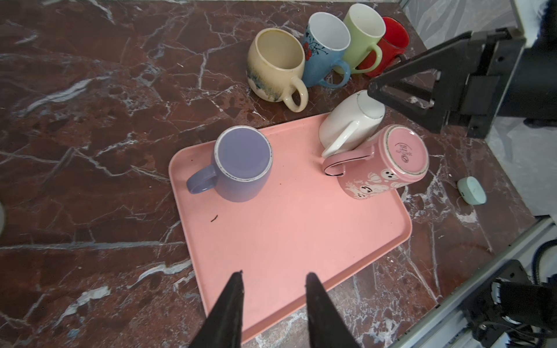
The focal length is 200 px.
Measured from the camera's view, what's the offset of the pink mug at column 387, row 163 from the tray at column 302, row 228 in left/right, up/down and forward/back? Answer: 0.109 m to the right / 0.099 m up / 0.059 m back
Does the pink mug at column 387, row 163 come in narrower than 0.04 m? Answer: No
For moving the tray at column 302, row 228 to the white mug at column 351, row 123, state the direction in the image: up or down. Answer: Up
